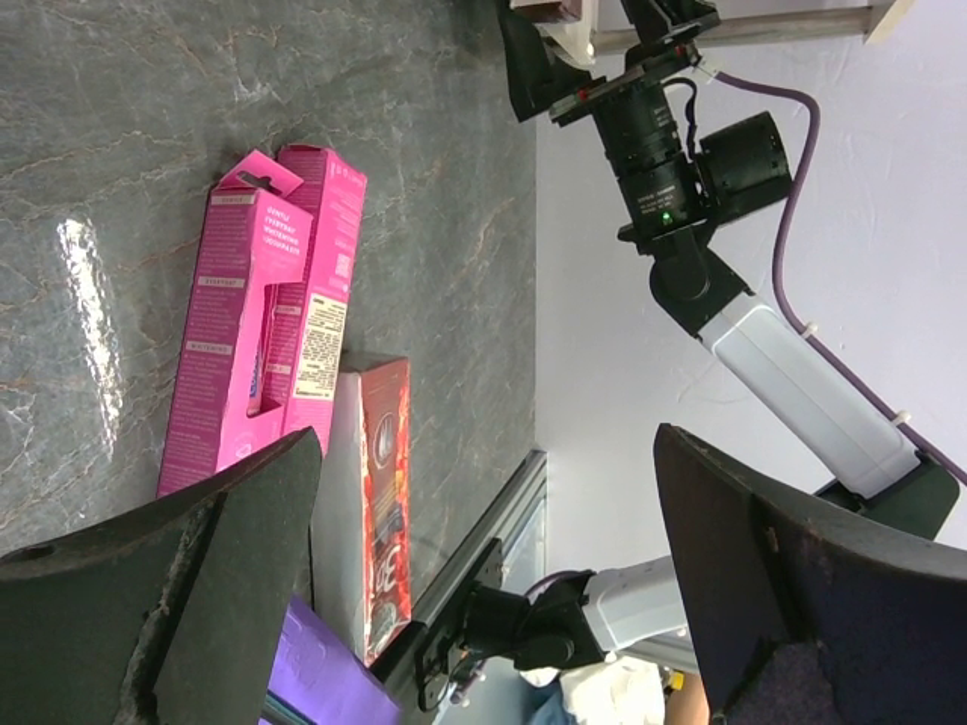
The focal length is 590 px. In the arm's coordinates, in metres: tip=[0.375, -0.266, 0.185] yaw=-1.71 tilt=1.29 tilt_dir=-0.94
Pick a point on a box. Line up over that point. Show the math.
Box: at (360, 514)
Going straight down, the gripper lands at: (43, 391)
Gap right in the image ≈ 0.147 m
Gap up in the image ≈ -0.100 m
Image right, in the arm's axes = (cos(yaw), sin(yaw)) = (cos(-1.71), sin(-1.71)) = (-0.139, -0.990)
Image up, in the arm's axes = (-sin(yaw), cos(yaw)) = (0.990, -0.139)
Move = gap right · image right + gap up · image up = 0.147 · (-0.139, -0.990) + (-0.100) · (0.990, -0.139) = (-0.119, -0.132) m
Goal = tip + move = (0.375, -0.266) + (-0.119, -0.132) = (0.256, -0.398) m
Distance to move = √((-0.119)² + (-0.132)²) = 0.178 m
Lined up before the move (within 0.02 m)? 0.178 ≥ 0.02, so no
